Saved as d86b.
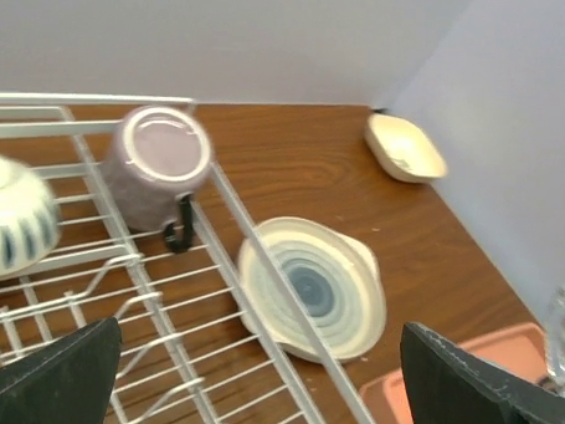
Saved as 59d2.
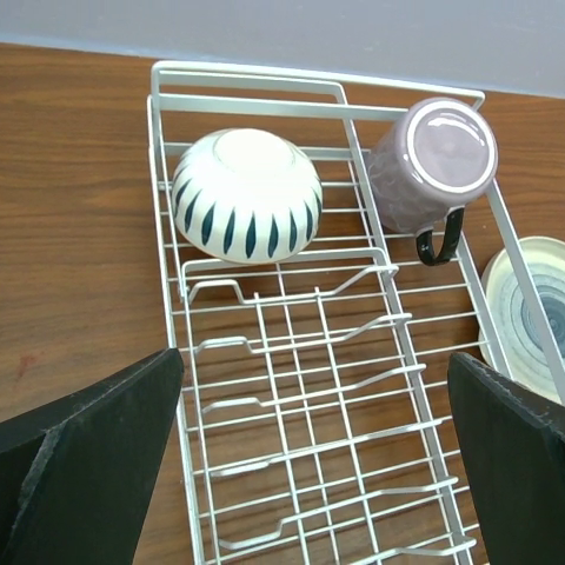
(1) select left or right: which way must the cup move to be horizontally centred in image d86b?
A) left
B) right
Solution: B) right
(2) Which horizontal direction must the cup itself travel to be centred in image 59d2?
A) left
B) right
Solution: A) left
